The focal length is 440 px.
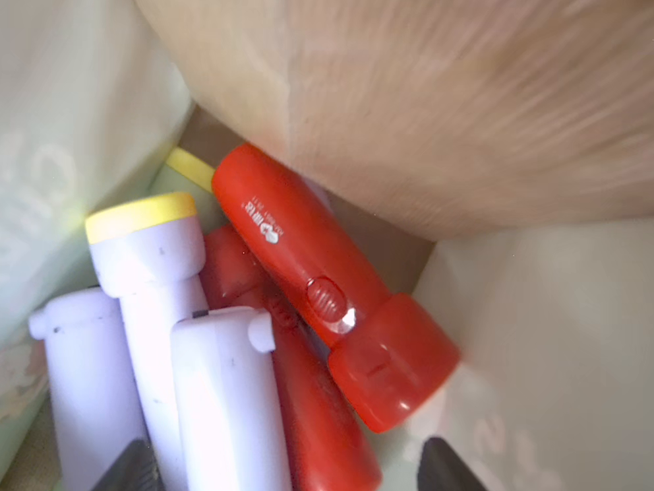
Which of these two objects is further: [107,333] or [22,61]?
[107,333]

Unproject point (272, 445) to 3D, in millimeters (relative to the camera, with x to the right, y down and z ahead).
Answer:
(-19, 63, 154)

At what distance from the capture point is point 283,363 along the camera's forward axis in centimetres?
17.8

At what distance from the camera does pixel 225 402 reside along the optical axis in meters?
0.148

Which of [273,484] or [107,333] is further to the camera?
[107,333]

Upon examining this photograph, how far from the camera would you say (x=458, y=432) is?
165 millimetres

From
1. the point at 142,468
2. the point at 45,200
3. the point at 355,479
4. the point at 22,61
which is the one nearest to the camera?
the point at 142,468

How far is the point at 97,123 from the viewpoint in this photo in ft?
0.502

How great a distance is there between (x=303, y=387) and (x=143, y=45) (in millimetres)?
136

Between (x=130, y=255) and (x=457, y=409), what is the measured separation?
5.21 inches

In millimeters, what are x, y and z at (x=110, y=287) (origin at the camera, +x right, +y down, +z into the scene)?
(-86, 15, 169)

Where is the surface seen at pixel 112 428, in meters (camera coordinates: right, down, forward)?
(-0.086, 0.068, 0.174)

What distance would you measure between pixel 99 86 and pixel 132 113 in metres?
0.023

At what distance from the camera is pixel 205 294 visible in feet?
0.605

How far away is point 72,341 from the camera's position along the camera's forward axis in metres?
0.172

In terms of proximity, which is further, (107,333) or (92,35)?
(107,333)

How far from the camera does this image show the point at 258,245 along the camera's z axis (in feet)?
0.595

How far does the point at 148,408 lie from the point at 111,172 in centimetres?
9.0

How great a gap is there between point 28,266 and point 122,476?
111 mm

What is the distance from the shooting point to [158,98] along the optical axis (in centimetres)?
18.0

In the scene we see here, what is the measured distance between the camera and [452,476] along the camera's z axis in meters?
0.086

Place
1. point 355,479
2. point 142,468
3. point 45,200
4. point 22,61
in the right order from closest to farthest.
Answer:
point 142,468 → point 22,61 → point 45,200 → point 355,479

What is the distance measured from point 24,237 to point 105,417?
74 mm
